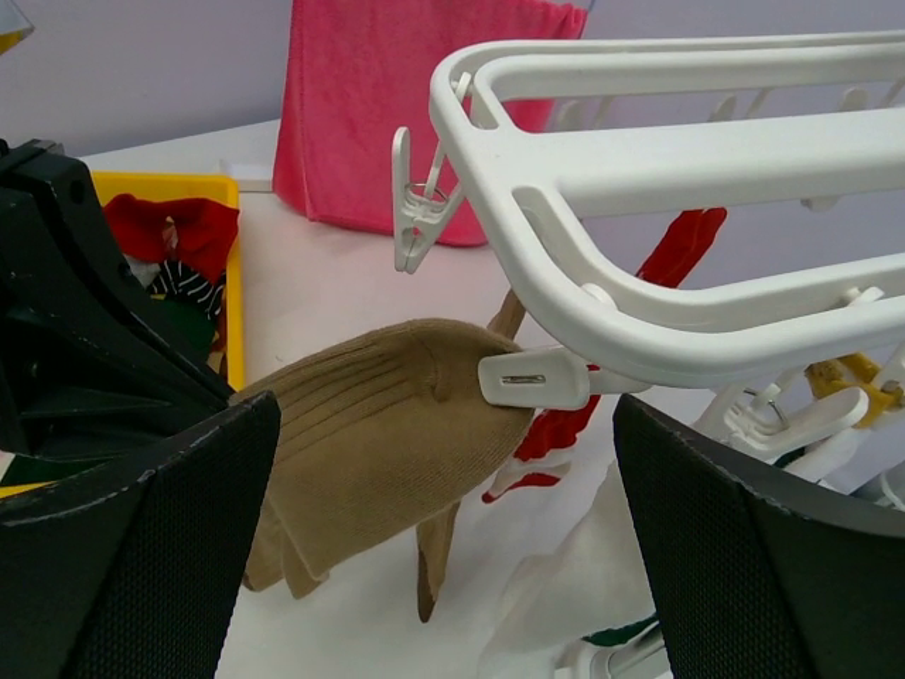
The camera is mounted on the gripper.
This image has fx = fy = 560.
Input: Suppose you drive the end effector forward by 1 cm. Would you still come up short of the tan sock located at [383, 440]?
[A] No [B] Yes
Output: B
